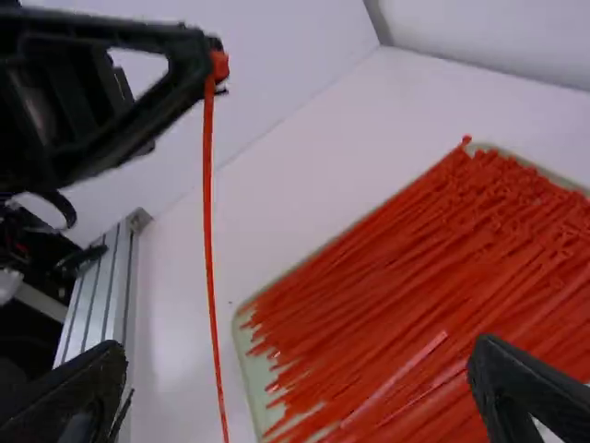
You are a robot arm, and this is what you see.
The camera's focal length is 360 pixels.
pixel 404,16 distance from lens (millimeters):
663
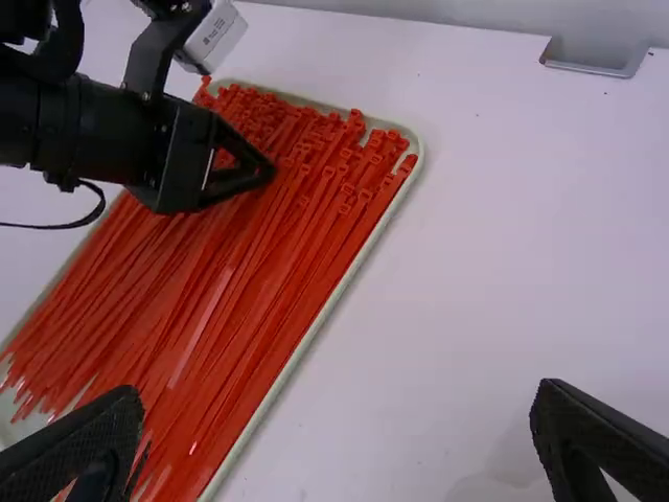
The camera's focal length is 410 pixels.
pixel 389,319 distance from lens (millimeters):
268
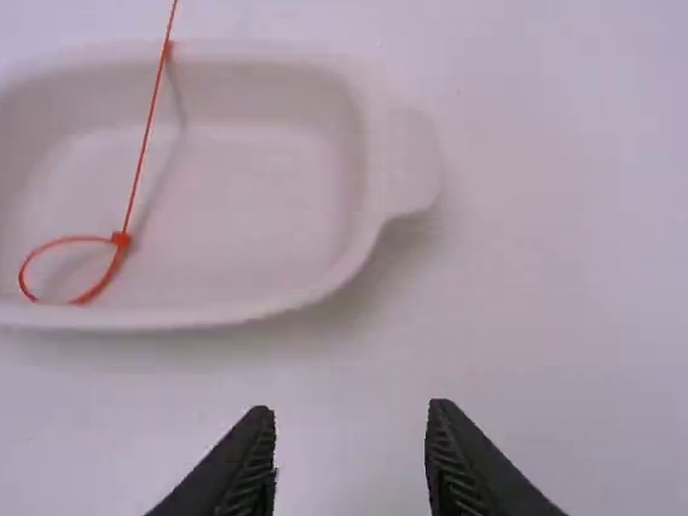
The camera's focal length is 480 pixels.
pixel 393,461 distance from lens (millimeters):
173
